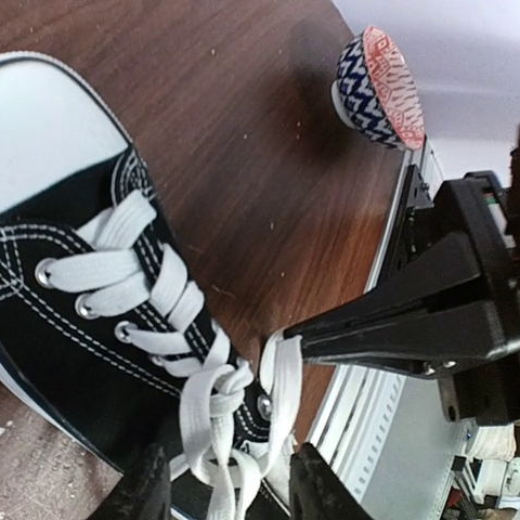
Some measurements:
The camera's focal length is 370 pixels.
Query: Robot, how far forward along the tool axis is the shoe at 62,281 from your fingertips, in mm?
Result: That'd be 28mm.
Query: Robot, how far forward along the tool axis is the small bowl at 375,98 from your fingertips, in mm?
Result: That'd be 202mm.
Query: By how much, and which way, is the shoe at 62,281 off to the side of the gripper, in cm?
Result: Just about 5.1cm to the left.
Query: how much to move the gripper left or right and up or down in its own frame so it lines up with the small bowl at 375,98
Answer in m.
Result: The gripper should go 0.105m to the right and 0.107m up.
